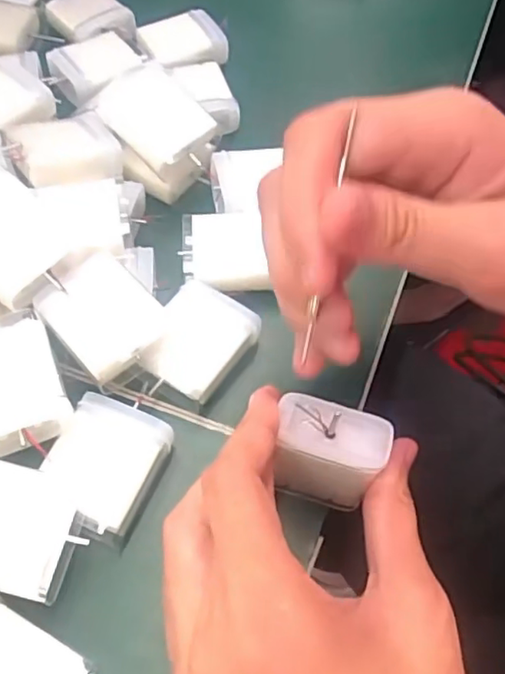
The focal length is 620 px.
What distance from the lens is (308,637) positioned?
0.156m

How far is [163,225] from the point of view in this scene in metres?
0.315

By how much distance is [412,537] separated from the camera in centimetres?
20.9

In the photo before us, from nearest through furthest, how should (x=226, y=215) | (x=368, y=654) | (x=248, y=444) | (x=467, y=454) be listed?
(x=368, y=654), (x=248, y=444), (x=226, y=215), (x=467, y=454)

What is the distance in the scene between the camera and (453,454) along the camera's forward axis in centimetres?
45.1

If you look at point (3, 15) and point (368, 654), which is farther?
point (3, 15)

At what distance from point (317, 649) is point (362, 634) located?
2.5 cm

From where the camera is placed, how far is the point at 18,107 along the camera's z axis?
333mm

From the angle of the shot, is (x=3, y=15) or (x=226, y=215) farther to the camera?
(x=3, y=15)

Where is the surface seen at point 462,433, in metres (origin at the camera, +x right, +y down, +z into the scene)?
(0.155, 0.073, 0.466)

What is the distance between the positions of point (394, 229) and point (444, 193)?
2.6 centimetres

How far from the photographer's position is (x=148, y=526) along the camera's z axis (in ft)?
0.793

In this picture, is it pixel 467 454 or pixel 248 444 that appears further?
pixel 467 454

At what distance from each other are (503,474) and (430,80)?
27.1 cm

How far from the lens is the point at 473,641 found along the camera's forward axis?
0.370 metres

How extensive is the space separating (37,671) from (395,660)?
115 mm

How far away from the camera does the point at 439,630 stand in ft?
0.616

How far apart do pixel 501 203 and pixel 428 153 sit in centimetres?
2.7

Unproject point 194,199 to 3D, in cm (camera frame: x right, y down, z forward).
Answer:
(-3.2, -7.3, 33.5)

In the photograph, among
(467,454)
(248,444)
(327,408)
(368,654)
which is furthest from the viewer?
(467,454)

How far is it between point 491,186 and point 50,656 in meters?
0.207

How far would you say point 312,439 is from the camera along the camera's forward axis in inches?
8.45

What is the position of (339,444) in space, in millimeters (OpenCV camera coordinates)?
(30, 38, 215)
